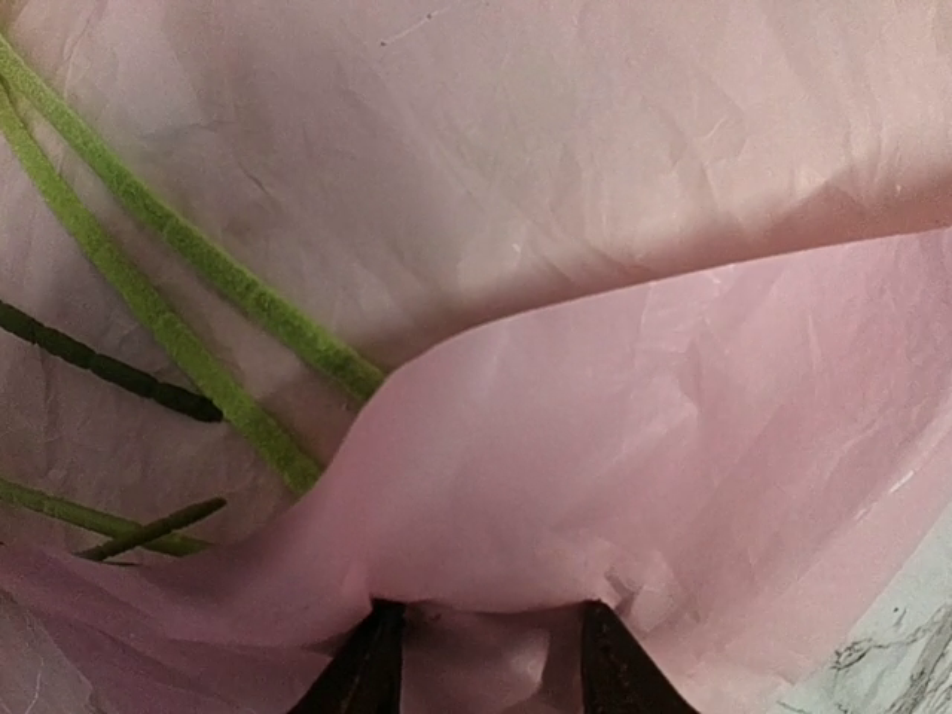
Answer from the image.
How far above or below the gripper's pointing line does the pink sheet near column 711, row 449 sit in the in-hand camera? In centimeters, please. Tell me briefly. A correction of 3.5 cm up.
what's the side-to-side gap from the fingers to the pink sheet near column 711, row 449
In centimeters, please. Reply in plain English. Roughly 4.3 cm to the right for the pink sheet near column 711, row 449.
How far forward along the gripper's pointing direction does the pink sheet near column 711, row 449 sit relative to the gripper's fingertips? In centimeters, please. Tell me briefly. 1.3 cm forward.
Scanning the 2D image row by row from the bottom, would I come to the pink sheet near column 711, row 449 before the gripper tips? No.
